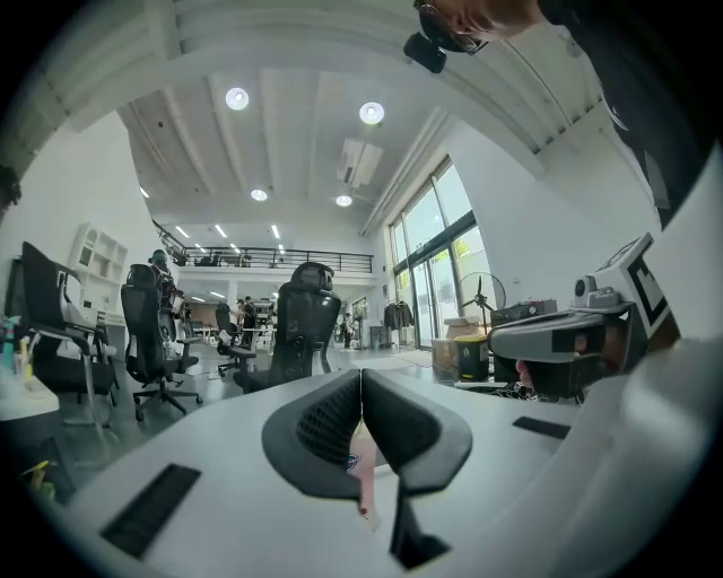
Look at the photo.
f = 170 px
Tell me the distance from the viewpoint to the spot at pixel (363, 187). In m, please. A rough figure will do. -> 5.16 m
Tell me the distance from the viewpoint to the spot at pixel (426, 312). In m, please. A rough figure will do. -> 4.54 m
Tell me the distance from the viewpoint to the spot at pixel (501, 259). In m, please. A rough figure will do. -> 2.25 m
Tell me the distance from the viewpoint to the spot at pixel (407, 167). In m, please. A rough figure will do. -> 3.93 m
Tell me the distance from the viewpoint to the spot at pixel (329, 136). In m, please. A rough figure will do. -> 3.33 m
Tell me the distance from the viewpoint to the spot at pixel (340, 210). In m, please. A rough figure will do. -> 6.08 m
